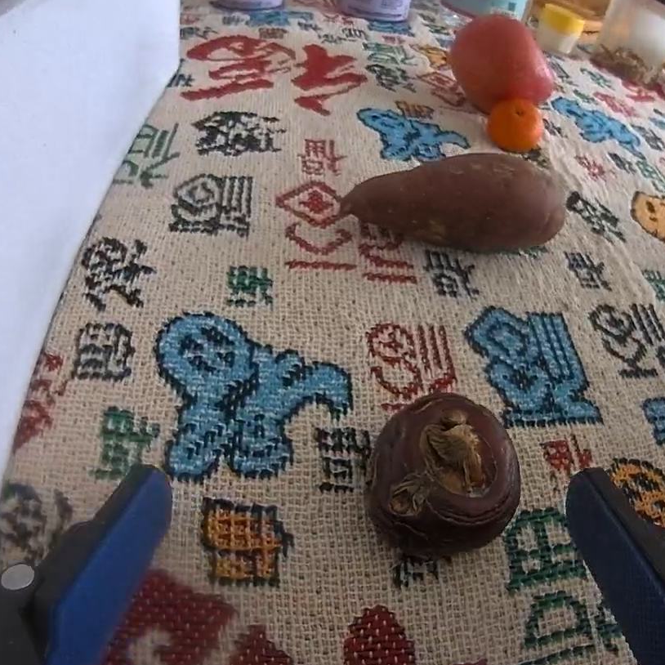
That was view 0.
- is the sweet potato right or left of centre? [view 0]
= right
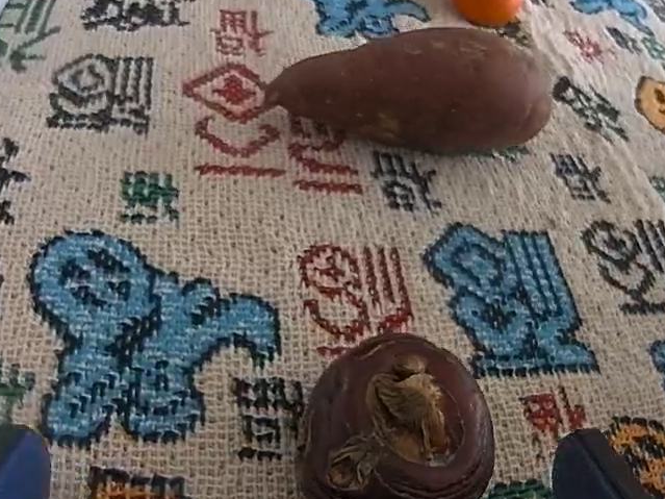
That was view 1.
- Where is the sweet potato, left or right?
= right
